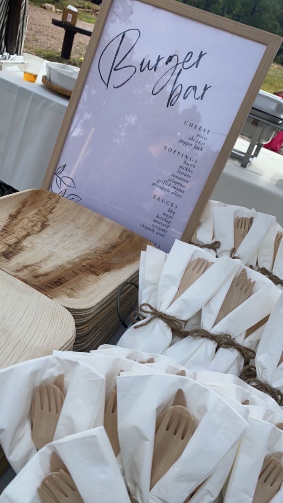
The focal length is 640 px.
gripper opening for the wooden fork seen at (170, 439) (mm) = 28
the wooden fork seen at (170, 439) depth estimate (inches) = 21.8
